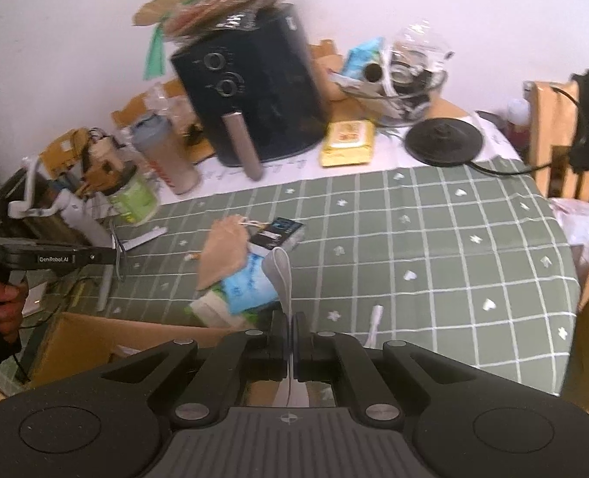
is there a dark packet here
Yes
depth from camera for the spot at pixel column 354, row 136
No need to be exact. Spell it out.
Fifty-seven centimetres
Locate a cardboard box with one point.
column 90, row 335
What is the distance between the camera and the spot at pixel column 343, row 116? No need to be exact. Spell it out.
Seventy centimetres
